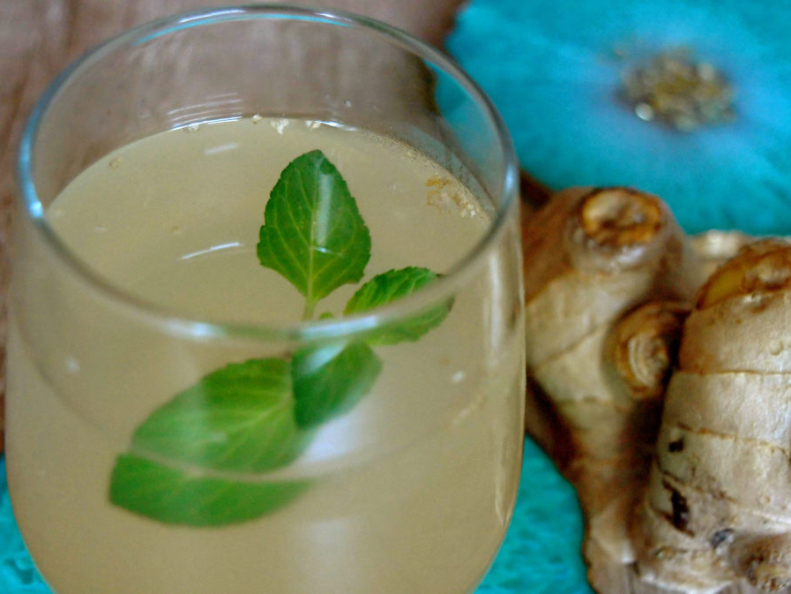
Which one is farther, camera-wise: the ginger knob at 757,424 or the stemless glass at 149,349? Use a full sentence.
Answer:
Of the ginger knob at 757,424 and the stemless glass at 149,349, the one sitting further away is the ginger knob.
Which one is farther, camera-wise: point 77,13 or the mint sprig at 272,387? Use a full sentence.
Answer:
Of point 77,13 and the mint sprig at 272,387, the one sitting further away is point 77,13.
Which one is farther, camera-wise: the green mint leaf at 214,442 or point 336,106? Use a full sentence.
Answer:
Of the green mint leaf at 214,442 and point 336,106, the one sitting further away is point 336,106.
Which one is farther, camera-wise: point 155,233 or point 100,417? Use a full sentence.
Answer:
Of point 155,233 and point 100,417, the one sitting further away is point 155,233.
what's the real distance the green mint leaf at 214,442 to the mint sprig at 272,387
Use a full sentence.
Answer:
The mint sprig at 272,387 lies at a distance from the green mint leaf at 214,442 of about 12 mm.
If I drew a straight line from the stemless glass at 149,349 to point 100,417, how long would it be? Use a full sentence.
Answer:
The estimated distance from point 100,417 to the stemless glass at 149,349 is 17 mm.
